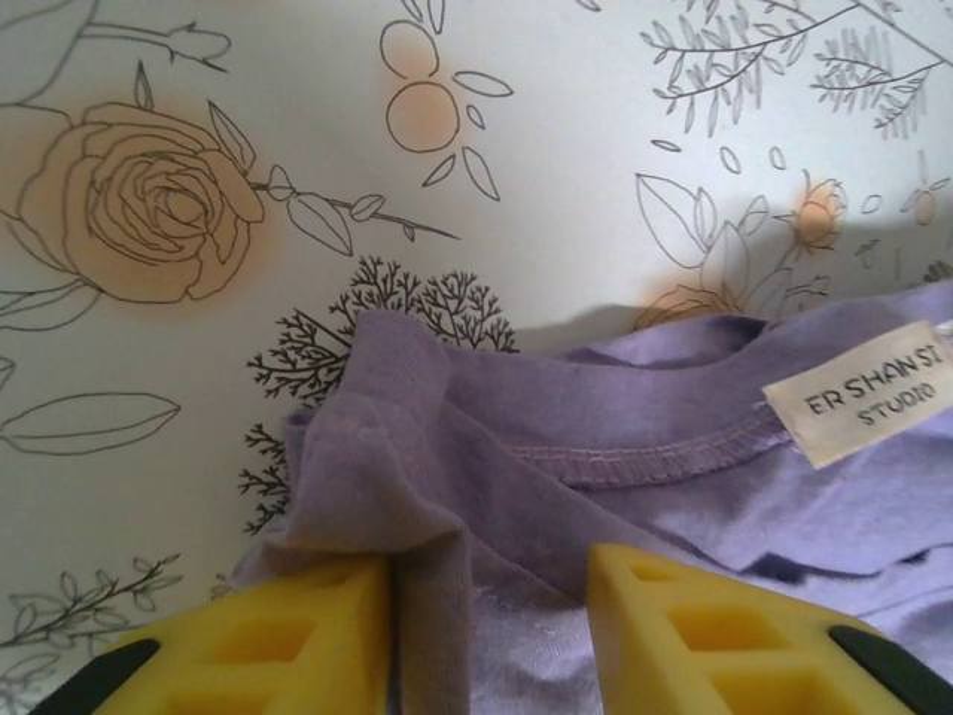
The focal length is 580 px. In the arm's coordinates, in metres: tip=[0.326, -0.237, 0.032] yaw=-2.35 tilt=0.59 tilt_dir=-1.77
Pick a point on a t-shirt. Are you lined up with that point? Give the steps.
T-shirt: at (481, 468)
Where the gripper would land: (486, 565)
Error right in the picture ≈ 0.002 m
Error up in the picture ≈ 0.015 m
Picture right, in the arm's axes = (cos(yaw), sin(yaw)) = (cos(-2.35), sin(-2.35)) = (-0.703, -0.711)
Picture up, in the arm's axes = (-sin(yaw), cos(yaw)) = (0.711, -0.703)
Move = error right × picture right + error up × picture up = 0.002 × (-0.703, -0.711) + 0.015 × (0.711, -0.703) = (0.009, -0.012) m
Goal = tip + move = (0.326, -0.237) + (0.009, -0.012) = (0.335, -0.249) m
Distance to move = √(0.009² + (-0.012)²) = 0.015 m
Lined up (within 0.02 m)? 0.015 < 0.02, so yes
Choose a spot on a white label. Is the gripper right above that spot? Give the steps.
White label: at (888, 383)
Where the gripper would land: (486, 565)
Error right in the picture ≈ 0.074 m
Error up in the picture ≈ 0.026 m
Picture right, in the arm's axes = (cos(yaw), sin(yaw)) = (cos(-2.35), sin(-2.35)) = (-0.703, -0.711)
Picture up, in the arm's axes = (-sin(yaw), cos(yaw)) = (0.711, -0.703)
Move = error right × picture right + error up × picture up = 0.074 × (-0.703, -0.711) + 0.026 × (0.711, -0.703) = (-0.034, -0.071) m
Goal = tip + move = (0.326, -0.237) + (-0.034, -0.071) = (0.292, -0.308) m
Distance to move = √((-0.034)² + (-0.071)²) = 0.079 m
Lined up (within 0.02 m)? 0.079 ≥ 0.02, so no
